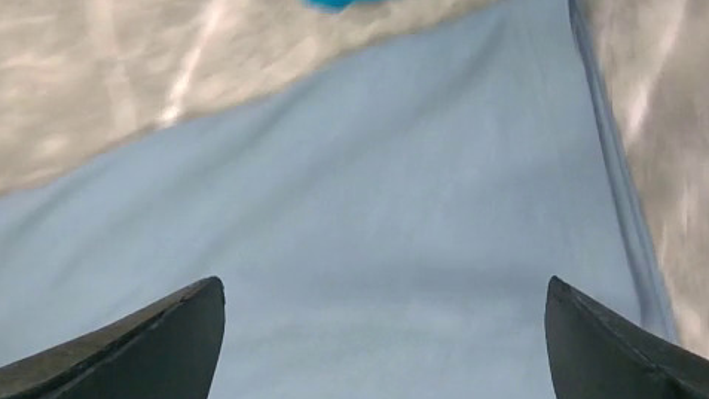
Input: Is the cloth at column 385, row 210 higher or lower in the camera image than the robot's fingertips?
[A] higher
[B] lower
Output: [A]
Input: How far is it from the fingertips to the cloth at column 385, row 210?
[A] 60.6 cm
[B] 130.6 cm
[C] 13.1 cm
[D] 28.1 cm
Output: [C]
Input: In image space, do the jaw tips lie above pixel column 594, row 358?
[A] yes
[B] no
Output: [A]
